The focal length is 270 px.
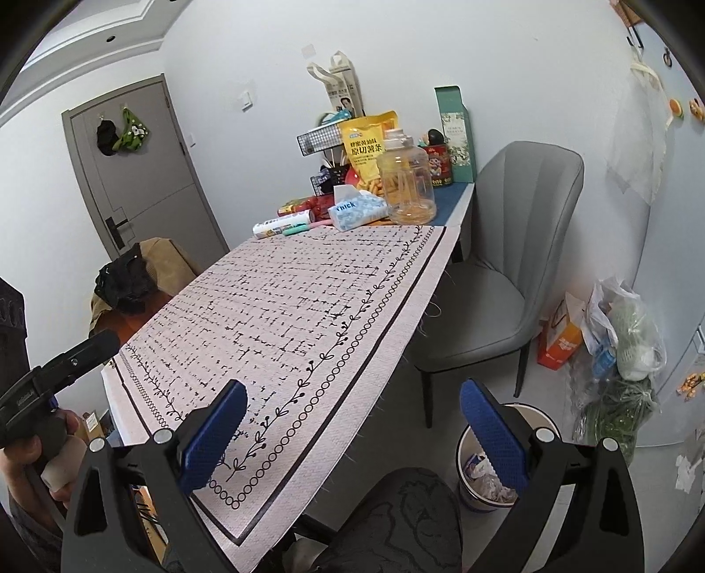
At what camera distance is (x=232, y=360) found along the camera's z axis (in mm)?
389

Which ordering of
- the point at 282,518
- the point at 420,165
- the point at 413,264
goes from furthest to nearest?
the point at 420,165, the point at 413,264, the point at 282,518

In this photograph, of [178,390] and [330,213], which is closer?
[178,390]

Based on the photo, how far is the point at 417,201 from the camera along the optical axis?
1.942 ft

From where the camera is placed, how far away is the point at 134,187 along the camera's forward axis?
128.3 cm

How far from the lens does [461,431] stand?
0.887 metres

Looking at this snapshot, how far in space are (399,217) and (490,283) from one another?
17.12 inches

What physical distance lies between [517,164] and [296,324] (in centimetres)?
79.8

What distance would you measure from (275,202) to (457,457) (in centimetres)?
152.2

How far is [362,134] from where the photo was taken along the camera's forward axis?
0.701 meters

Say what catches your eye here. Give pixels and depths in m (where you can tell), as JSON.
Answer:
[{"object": "white trash bin", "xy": [469, 496]}, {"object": "grey chair", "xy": [507, 273], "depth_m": 0.828}]

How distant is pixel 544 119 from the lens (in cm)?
56.8

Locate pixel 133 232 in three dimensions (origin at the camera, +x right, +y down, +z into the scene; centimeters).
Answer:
(-150.7, -48.2, 136.6)

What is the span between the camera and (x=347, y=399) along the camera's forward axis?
0.289 m

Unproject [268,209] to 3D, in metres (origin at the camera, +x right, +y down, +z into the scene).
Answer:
(-0.522, -0.577, 1.550)

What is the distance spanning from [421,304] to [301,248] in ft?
1.266

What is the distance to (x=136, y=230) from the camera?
54.39 inches

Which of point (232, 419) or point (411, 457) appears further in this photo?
point (411, 457)
